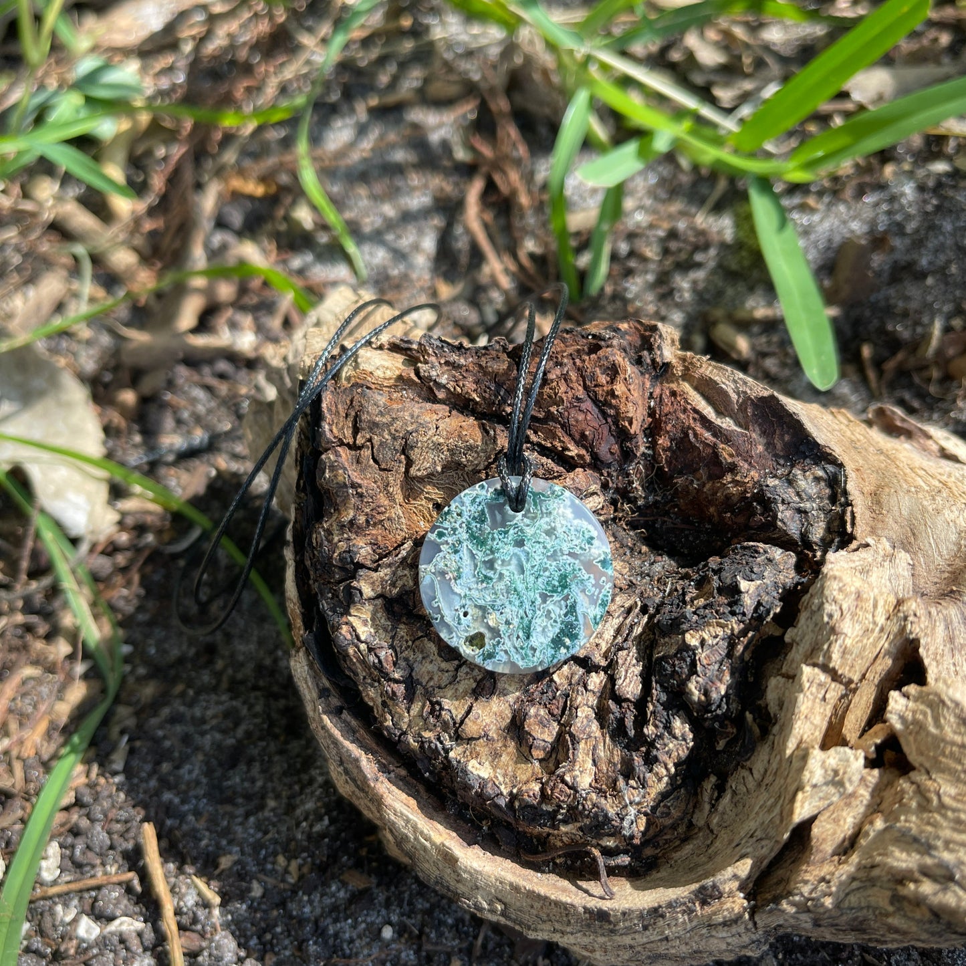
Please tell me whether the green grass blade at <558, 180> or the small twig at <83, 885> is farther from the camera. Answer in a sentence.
As for the green grass blade at <558, 180> and the small twig at <83, 885>, the farther away is the green grass blade.
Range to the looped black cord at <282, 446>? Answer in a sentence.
Relative to the camera, the looped black cord at <282, 446> sits at a depth of 205 mm.
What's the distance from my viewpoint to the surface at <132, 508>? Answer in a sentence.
The surface at <132, 508> sits 260 mm from the camera.
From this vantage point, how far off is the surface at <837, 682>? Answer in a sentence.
The depth of the surface at <837, 682> is 173 mm.
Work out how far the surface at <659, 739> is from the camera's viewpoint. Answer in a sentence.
From the look of it, the surface at <659, 739> is 179 mm from the camera.
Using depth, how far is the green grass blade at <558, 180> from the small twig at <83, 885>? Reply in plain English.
Straight-line distance, the green grass blade at <558, 180> to the small twig at <83, 885>: 171 mm.
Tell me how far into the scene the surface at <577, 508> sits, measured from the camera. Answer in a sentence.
The surface at <577, 508> appears at a camera distance of 196 mm.
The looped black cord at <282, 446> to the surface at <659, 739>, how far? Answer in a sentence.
The distance of the looped black cord at <282, 446> from the surface at <659, 739> is about 79 mm.
